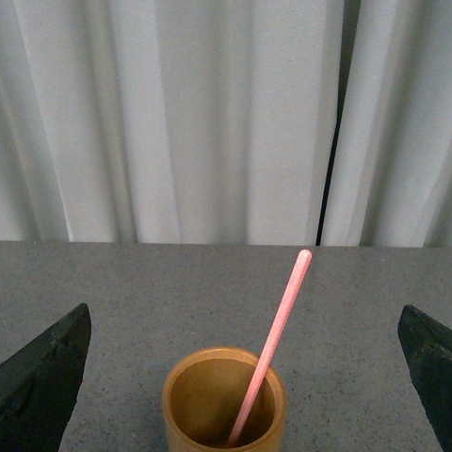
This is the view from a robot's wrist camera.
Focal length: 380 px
* **gripper advance to level with the cup at (207, 385):** 4.6 inches
* **vertical aim offset for the cup at (207, 385), gripper frame:** Down 7.2 inches
* **side shift to align with the cup at (207, 385):** Left 0.3 inches
